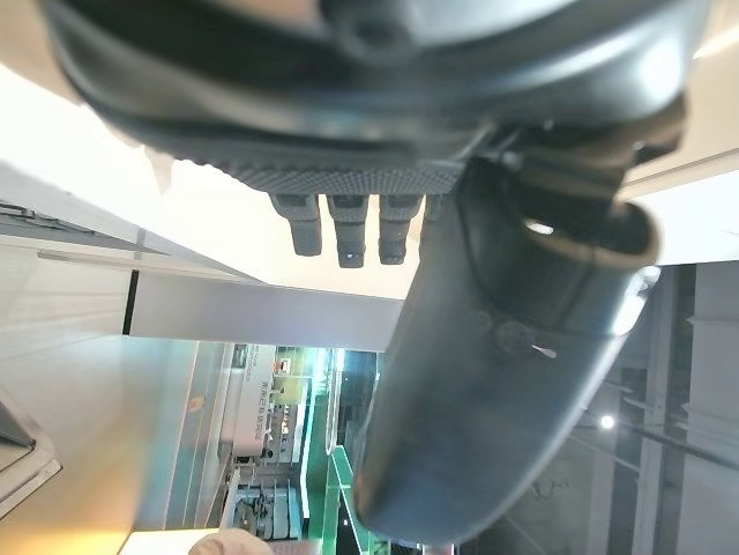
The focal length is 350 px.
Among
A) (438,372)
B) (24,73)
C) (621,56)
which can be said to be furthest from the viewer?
(24,73)

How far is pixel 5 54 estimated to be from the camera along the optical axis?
7.7cm

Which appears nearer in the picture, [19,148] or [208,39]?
[208,39]

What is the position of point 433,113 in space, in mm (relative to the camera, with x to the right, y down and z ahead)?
(7, -26, 50)

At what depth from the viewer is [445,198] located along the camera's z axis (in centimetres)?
6.6

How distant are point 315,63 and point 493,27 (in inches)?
0.87

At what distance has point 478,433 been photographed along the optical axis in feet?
0.22

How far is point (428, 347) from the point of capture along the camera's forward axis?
0.217ft

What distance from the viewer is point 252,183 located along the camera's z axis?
7.9 cm

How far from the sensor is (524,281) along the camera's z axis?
56 mm

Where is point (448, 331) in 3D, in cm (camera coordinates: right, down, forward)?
(1.1, 0.7, 6.3)

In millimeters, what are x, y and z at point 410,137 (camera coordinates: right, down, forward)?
(4, -24, 55)

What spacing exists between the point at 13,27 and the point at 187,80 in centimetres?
5.4

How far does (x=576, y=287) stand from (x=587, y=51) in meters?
0.03

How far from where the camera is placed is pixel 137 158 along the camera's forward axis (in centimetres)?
18.1

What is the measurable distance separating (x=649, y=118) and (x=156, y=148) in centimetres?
8.0

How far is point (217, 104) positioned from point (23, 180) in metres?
0.11

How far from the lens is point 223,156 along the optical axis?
62 millimetres

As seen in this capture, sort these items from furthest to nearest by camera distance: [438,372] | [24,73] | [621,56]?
[24,73] → [438,372] → [621,56]

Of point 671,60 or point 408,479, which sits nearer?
point 671,60

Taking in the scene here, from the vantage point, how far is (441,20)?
0.133ft

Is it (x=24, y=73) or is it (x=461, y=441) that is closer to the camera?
(x=461, y=441)

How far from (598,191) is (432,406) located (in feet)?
0.15
